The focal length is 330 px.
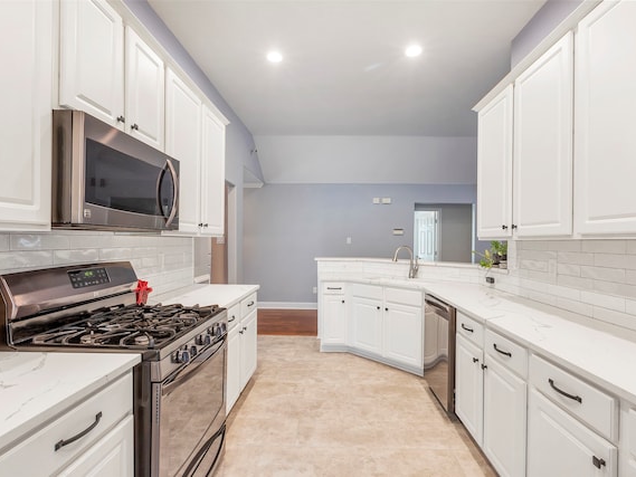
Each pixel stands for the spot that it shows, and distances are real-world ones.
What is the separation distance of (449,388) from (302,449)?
1134mm

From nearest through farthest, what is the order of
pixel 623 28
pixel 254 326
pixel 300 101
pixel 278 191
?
pixel 623 28
pixel 254 326
pixel 300 101
pixel 278 191

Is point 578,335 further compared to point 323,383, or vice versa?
point 323,383

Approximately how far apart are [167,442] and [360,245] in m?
5.28

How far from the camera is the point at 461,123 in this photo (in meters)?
4.64

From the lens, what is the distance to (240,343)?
2.58 meters

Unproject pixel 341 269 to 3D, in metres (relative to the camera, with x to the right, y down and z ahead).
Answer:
(0.29, 0.39, 4.15)

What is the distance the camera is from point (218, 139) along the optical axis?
2.93m

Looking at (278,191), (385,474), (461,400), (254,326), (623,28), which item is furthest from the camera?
(278,191)

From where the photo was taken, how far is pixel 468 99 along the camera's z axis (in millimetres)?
3842

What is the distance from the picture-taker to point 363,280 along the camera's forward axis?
3.58 meters

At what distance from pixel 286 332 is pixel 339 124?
10.0ft

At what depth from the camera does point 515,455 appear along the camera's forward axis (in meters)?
1.55

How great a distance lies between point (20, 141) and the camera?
1073 mm

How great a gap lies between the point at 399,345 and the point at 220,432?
1912 millimetres

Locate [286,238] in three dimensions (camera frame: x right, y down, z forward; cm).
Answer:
(-61, 0, 635)

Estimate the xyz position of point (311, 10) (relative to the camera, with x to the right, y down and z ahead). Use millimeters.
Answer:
(-49, -1615, 2337)

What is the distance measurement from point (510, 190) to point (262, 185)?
15.7 ft

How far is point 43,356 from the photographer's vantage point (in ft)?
3.86

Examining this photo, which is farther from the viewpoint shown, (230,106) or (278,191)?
(278,191)

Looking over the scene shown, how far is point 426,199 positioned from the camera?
6.28 metres

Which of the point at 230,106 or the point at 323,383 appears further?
the point at 230,106

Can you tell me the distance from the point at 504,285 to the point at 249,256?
15.3 feet
